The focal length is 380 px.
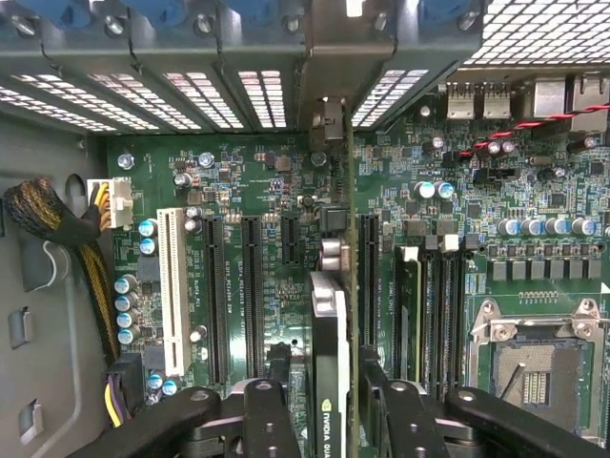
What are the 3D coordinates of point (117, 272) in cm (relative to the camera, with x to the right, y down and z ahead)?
(-10.0, 2.1, 20.0)

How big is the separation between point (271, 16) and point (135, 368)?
7.25 inches

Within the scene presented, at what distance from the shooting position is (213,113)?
150mm

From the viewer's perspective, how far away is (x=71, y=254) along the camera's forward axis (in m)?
0.174

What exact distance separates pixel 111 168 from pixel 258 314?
11.0 cm

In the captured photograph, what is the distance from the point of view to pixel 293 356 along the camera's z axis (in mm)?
204

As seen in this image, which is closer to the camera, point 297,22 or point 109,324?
point 297,22

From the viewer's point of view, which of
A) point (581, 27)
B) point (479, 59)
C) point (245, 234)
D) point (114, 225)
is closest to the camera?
point (581, 27)

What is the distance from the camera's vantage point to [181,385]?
0.207 m

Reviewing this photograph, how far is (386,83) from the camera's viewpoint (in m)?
0.116

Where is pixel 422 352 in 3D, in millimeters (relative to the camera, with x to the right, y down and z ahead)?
(65, 66, 206)

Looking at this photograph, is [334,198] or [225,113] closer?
[225,113]

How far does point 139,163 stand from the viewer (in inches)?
7.71

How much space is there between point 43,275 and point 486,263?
213mm

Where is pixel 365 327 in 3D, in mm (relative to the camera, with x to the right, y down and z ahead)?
(33, 51, 202)

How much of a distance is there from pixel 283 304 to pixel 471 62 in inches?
5.72

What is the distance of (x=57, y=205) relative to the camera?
0.440 feet

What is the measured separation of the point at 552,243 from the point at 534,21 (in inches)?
5.05

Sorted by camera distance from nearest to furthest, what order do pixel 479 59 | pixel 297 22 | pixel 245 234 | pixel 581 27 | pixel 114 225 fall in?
pixel 297 22 < pixel 581 27 < pixel 479 59 < pixel 114 225 < pixel 245 234

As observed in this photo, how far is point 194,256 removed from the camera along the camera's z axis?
0.655 ft

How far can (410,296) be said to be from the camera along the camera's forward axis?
0.653ft

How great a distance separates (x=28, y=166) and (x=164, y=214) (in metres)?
0.058

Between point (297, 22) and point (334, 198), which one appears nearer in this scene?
point (297, 22)
